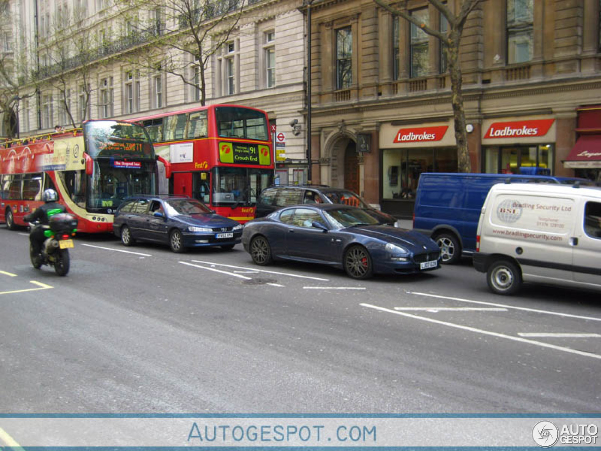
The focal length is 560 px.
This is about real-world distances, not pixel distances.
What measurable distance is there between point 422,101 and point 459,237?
1221cm

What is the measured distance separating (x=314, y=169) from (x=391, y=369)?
23.6 m

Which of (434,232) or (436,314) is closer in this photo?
(436,314)

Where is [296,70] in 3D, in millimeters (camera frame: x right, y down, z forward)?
(-233, -8119, 29422)

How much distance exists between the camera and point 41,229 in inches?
450

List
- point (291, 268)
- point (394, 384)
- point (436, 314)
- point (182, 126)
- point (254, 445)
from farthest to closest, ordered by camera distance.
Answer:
point (182, 126)
point (291, 268)
point (436, 314)
point (394, 384)
point (254, 445)

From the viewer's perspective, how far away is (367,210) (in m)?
15.0

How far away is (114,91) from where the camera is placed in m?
43.1

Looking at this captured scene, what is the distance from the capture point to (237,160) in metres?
18.7

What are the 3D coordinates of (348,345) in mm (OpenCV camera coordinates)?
(543, 1348, 6344)

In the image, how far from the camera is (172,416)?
4426 mm

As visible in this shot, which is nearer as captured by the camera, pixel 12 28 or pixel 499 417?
pixel 499 417

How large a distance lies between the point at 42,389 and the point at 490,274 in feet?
23.1

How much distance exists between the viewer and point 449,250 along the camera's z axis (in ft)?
42.9

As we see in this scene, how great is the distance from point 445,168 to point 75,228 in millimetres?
16196

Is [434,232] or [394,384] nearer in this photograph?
[394,384]

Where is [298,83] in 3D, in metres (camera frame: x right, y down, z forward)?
(-0.09, -7.36, 29.23)

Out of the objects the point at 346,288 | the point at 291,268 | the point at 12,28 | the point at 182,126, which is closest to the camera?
the point at 346,288

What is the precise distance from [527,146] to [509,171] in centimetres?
109

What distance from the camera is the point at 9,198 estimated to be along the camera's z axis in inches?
917

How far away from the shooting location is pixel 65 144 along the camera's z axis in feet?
62.4

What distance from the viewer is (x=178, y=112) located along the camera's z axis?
19812 millimetres

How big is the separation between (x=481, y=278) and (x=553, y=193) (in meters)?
2.97
